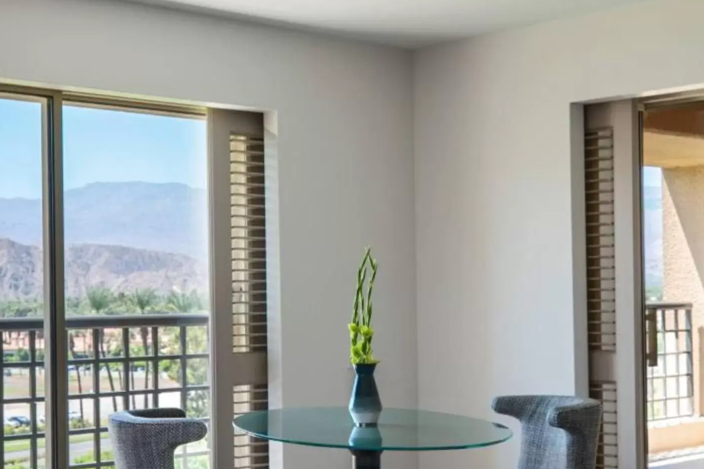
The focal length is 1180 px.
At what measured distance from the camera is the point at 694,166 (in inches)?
217

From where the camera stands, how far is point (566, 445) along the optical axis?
443cm

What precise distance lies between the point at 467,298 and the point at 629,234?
94 centimetres

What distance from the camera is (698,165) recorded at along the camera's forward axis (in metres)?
5.50

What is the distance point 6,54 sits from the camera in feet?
16.0

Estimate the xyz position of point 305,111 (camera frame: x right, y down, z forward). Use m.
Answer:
(-0.23, -0.61, 5.92)

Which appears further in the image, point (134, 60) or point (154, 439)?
point (134, 60)

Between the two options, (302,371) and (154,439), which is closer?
(154,439)

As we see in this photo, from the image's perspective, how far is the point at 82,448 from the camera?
5.19 metres

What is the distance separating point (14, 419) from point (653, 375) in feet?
9.59

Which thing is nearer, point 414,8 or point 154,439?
point 154,439

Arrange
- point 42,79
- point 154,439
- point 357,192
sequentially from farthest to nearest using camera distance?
1. point 357,192
2. point 42,79
3. point 154,439

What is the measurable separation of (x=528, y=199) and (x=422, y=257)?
773mm

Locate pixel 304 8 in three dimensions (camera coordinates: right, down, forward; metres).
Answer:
(-0.21, -1.02, 5.41)

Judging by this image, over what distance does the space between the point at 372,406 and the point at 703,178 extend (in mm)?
2177

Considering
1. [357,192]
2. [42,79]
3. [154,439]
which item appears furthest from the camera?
[357,192]

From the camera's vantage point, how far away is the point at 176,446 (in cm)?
392

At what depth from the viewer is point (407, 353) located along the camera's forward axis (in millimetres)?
6272

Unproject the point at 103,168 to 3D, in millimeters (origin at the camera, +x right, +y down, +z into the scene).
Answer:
(-1126, -295, 5378)

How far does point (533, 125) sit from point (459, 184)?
551 mm

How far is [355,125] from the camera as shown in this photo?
6.12 metres

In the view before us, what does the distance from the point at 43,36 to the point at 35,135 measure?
1.43 feet

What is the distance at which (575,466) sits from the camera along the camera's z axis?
14.2ft
